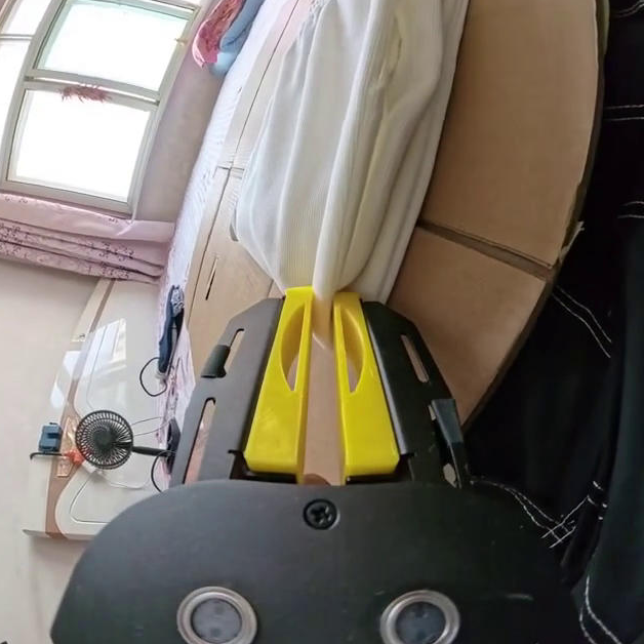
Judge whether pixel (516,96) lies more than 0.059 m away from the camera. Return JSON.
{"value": true}
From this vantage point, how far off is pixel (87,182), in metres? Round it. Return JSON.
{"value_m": 2.50}
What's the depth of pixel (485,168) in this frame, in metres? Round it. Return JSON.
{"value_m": 0.16}
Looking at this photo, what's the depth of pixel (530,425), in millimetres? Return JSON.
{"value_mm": 161}
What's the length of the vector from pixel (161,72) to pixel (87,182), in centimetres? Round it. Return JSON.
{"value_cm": 161}
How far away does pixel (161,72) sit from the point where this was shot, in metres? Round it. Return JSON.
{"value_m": 2.22}
